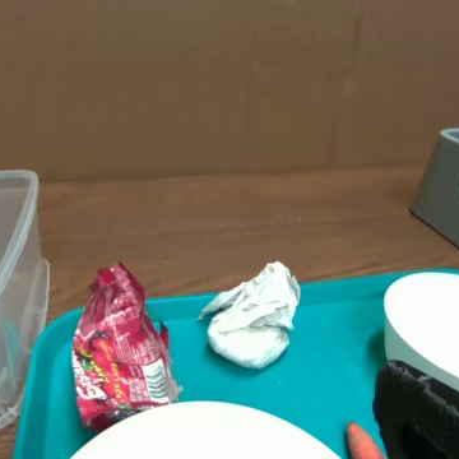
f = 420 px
Prompt: robot gripper, avoid the red wrapper at pixel (x=125, y=384): which vertical image direction?
Response: up

Prompt: Does shifting the gripper rightward move it away from the red wrapper at pixel (x=125, y=384)? Reply YES or NO.
Response: YES

